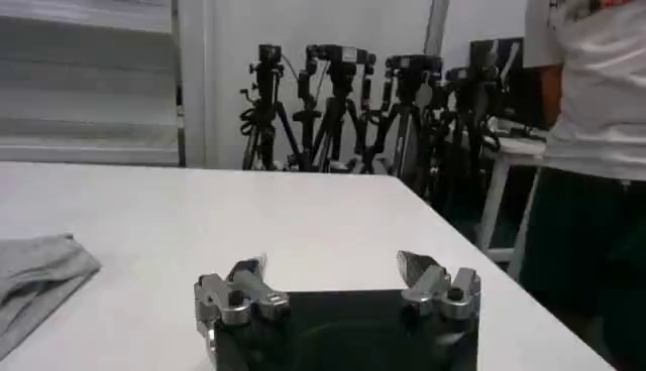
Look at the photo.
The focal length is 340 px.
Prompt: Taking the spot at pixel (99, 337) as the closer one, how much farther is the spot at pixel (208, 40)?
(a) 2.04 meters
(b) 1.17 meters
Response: b

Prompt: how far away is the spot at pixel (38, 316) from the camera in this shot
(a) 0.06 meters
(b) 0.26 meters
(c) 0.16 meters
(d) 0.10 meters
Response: b

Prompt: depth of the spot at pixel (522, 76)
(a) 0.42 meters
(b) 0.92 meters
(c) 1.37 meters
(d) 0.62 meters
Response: c

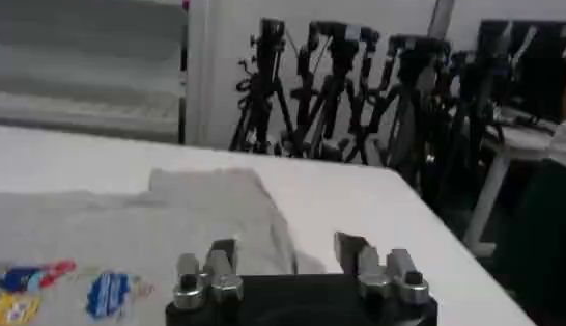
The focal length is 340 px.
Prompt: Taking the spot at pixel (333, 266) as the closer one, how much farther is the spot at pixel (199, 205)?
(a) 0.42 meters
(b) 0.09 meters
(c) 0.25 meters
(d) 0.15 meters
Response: b

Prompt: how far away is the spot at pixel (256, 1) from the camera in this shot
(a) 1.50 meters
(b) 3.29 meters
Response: a

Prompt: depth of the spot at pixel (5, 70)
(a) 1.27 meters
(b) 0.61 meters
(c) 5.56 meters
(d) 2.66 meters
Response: a

